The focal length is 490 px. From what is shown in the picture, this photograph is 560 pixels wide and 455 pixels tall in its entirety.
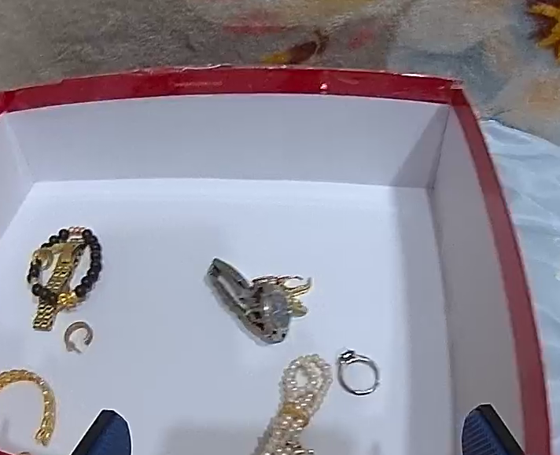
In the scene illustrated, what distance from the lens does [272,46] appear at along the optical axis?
0.322m

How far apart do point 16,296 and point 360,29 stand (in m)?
0.289

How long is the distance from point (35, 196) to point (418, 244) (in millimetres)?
296

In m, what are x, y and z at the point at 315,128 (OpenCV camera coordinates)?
(0.023, -0.066, 0.319)

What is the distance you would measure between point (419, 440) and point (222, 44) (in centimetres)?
28.0

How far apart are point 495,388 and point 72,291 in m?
0.244

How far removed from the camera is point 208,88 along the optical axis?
12.01 inches

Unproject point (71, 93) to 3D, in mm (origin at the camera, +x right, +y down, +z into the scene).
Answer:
(-146, -98, 314)

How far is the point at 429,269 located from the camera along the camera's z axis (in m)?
0.291

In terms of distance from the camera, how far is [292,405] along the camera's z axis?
0.235 m

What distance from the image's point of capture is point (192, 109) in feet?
1.043

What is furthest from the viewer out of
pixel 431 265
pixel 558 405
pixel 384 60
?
pixel 384 60

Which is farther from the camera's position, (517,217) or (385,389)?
(517,217)

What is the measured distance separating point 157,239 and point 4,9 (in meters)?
0.214

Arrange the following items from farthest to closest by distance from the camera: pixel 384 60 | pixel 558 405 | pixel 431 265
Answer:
1. pixel 384 60
2. pixel 431 265
3. pixel 558 405

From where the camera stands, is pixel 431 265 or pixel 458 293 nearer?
pixel 458 293

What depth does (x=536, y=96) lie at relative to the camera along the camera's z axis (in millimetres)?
315

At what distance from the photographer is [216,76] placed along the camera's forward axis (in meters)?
0.299

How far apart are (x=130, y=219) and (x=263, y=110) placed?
4.68 inches

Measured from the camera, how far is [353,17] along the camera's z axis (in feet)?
0.973

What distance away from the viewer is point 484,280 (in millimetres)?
209

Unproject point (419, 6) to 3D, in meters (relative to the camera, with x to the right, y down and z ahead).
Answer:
(0.087, -0.145, 0.283)

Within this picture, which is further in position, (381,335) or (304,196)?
(304,196)
